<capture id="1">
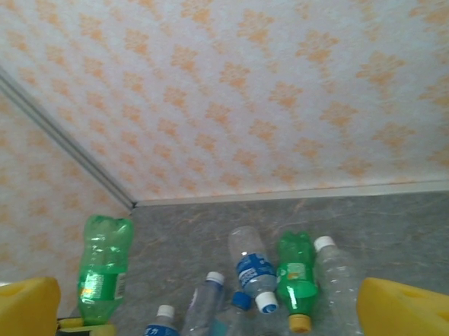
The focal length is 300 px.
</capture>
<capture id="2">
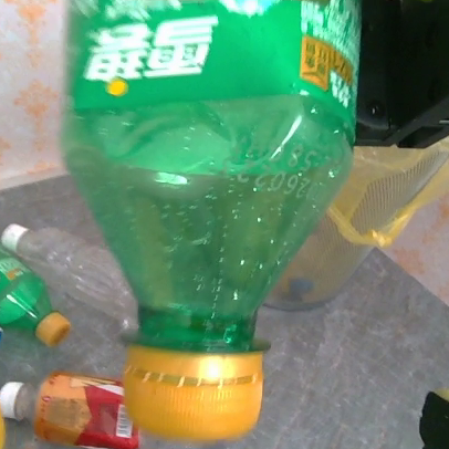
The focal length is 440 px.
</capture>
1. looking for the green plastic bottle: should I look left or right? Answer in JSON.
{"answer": "left"}
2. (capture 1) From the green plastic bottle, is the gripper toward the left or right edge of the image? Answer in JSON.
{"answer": "right"}
